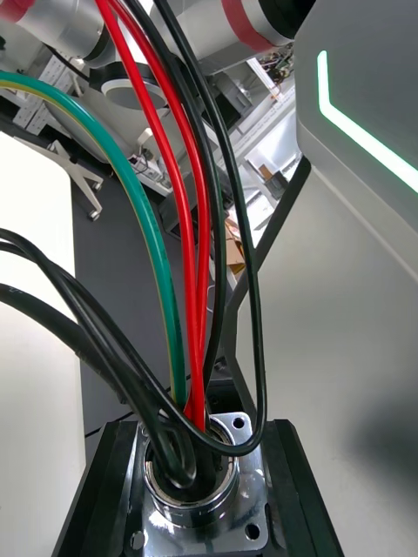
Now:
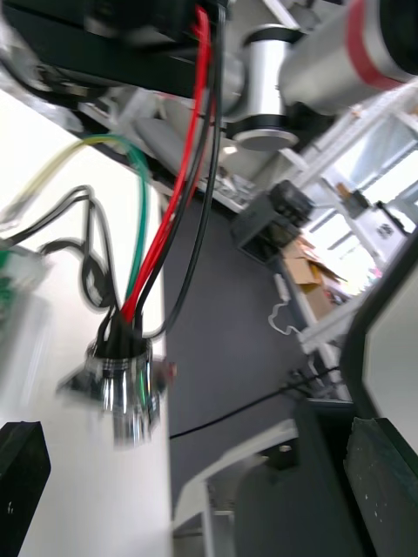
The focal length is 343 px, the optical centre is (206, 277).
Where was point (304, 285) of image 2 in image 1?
[233, 266]
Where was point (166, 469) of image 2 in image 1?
[83, 465]
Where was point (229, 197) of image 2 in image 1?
[156, 181]
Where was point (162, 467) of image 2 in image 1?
[77, 464]
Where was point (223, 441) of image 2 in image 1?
hidden
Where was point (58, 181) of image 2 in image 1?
out of view
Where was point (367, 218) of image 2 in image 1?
hidden
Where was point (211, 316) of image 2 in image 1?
[141, 302]
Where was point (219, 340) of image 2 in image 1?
[152, 326]
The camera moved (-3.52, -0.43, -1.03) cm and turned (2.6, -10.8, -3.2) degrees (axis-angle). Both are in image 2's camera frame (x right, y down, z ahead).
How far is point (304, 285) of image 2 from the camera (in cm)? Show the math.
Match in image 1: (233, 266)
Lens distortion: small
Corrected for the turn = (233, 266) rotated by (-2.6, 10.8, 3.2) degrees = (300, 285)
Shift in x = 300 − 304 = -4 px, too small to triangulate
Estimated depth ≈ 271.2 cm
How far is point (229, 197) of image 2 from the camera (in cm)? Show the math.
Match in image 1: (156, 181)
Lens distortion: small
Corrected for the turn = (156, 181) rotated by (-2.6, 10.8, 3.2) degrees = (226, 198)
Shift in x = 226 − 229 = -3 px, too small to triangulate
Estimated depth ≈ 297.1 cm
